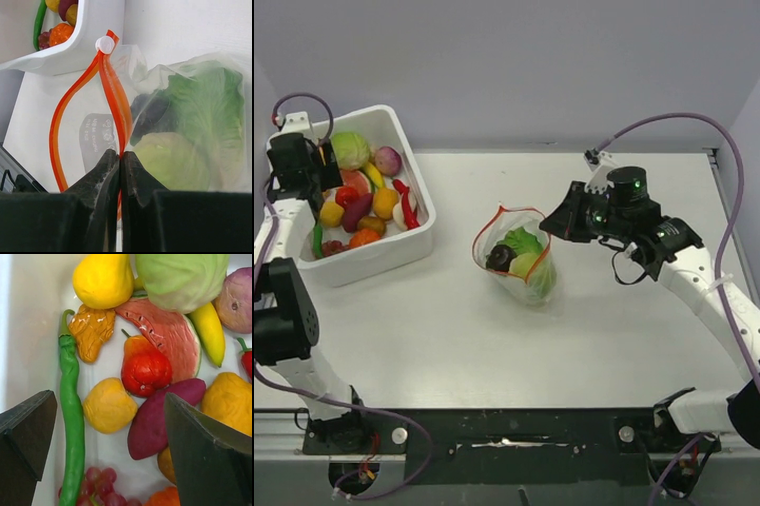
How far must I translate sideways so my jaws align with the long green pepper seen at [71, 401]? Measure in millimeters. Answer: 46mm to the left.
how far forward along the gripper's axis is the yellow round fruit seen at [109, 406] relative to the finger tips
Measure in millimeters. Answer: 60mm.
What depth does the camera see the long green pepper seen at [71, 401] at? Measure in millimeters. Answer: 285mm.
